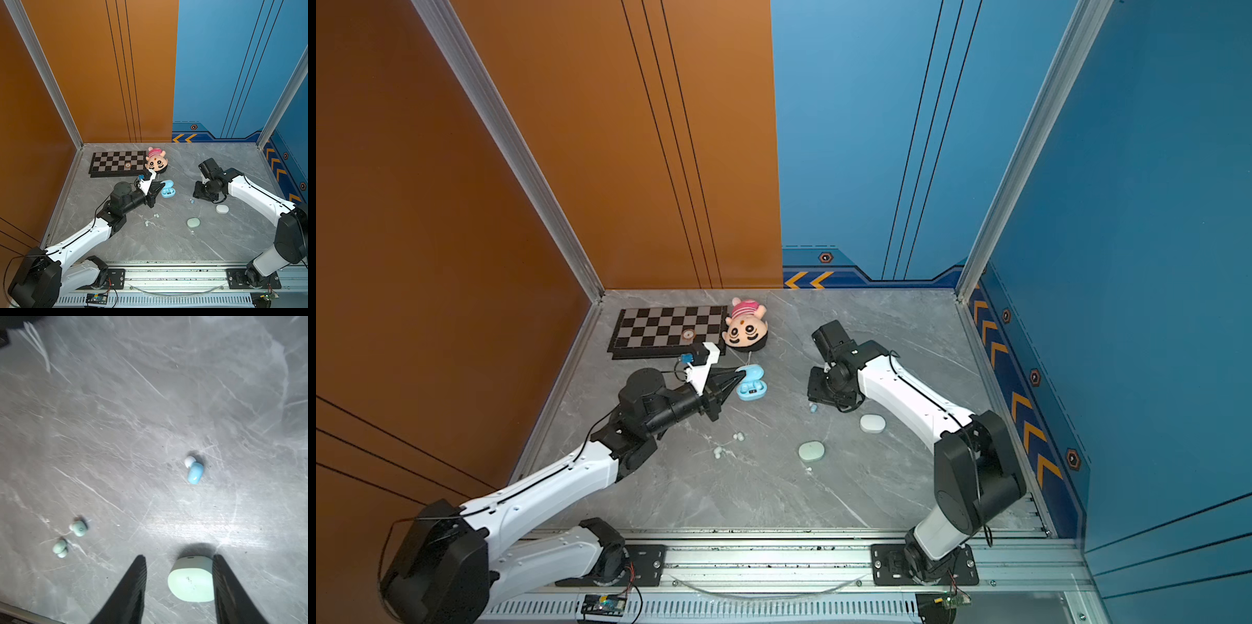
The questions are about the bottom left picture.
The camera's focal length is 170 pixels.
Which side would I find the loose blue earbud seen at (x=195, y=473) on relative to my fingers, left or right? right
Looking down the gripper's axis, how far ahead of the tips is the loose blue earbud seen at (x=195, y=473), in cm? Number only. 9.1
